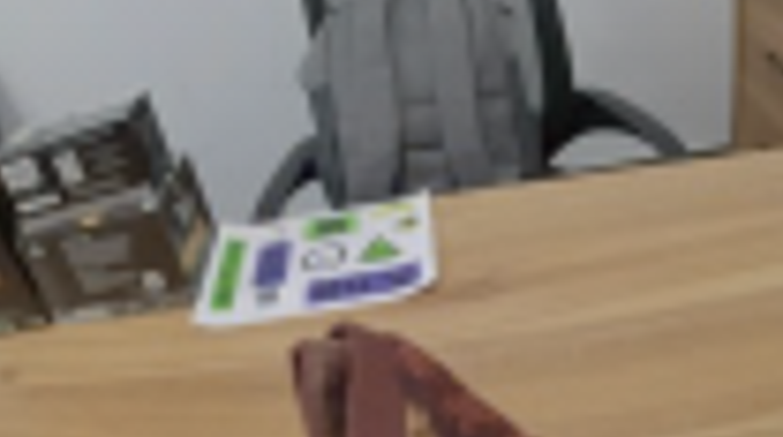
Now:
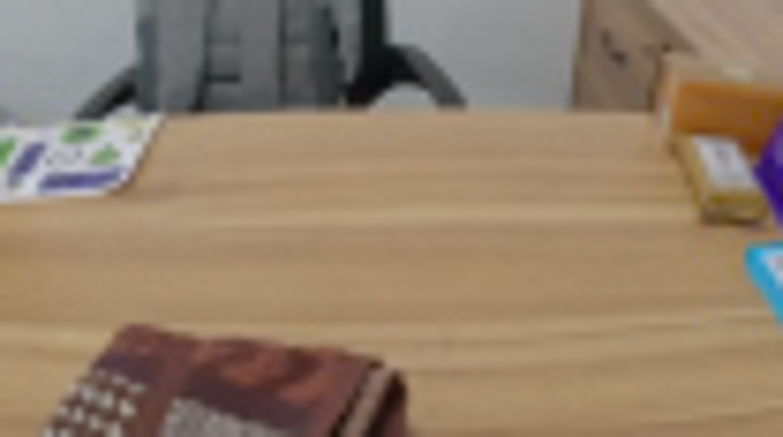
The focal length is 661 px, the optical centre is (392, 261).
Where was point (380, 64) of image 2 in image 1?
[568, 110]
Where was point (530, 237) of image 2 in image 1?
out of view
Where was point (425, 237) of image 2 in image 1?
out of view
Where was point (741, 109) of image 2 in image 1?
out of view
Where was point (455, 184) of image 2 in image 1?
out of view
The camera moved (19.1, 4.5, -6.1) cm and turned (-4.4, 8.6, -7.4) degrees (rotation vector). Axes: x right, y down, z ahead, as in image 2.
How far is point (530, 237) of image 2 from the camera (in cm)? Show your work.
Same point in image 1: out of view, so can't triangulate
Depth: about 50.1 cm
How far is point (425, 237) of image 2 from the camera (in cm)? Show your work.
Same point in image 1: out of view, so can't triangulate
Depth: about 50.0 cm
